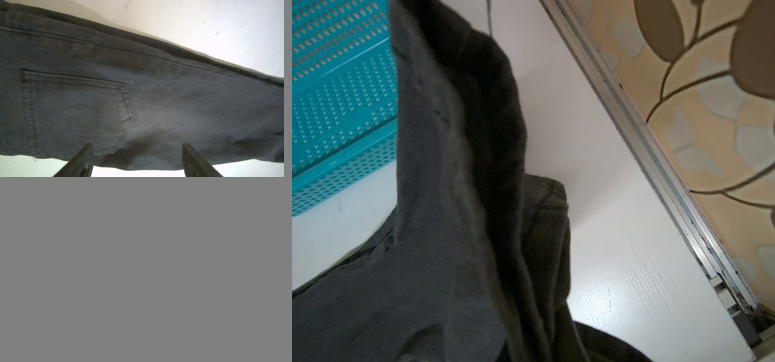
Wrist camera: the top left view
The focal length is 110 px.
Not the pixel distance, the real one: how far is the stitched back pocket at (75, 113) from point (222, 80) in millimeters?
218 millimeters
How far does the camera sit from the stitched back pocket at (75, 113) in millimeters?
137 millimeters
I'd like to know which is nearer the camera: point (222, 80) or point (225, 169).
Point (222, 80)
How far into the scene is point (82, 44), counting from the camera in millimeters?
121 millimeters
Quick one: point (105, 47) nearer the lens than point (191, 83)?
Yep
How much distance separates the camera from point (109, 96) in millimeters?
141 millimeters
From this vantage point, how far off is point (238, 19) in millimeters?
160 millimeters
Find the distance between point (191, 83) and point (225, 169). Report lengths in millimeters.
267 millimeters
